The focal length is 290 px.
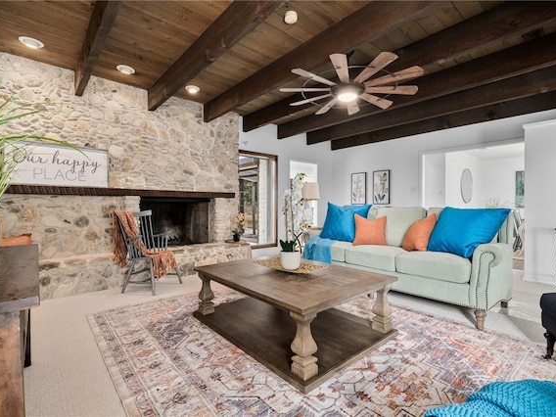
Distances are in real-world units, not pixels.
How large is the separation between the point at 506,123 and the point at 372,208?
9.17ft

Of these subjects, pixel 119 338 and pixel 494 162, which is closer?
pixel 119 338

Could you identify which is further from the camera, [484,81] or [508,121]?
[508,121]

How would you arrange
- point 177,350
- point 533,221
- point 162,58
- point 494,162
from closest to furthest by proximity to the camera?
point 177,350 → point 162,58 → point 533,221 → point 494,162

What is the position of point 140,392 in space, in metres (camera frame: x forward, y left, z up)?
(1.63, 0.77, -1.03)

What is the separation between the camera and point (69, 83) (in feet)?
11.8

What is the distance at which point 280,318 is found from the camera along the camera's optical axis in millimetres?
2420

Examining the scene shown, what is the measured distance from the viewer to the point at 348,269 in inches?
98.4

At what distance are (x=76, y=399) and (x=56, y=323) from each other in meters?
1.31

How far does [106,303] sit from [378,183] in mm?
5387

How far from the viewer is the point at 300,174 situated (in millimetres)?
2423

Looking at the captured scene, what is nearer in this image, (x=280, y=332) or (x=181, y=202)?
(x=280, y=332)

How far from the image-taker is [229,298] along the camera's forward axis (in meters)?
3.16

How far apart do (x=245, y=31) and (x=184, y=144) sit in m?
2.59

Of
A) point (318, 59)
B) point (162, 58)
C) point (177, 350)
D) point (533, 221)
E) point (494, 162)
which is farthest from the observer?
point (494, 162)

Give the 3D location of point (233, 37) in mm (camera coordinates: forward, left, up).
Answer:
(2466, 380, 1454)

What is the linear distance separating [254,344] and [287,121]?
470cm

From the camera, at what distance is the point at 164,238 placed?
3975mm

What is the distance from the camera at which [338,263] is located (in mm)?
3686

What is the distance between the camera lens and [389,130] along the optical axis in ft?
19.7

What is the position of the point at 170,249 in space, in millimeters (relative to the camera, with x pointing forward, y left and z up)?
(4244, 1574, -598)

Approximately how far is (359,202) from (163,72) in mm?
4732

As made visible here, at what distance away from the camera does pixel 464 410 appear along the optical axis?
0.71 m
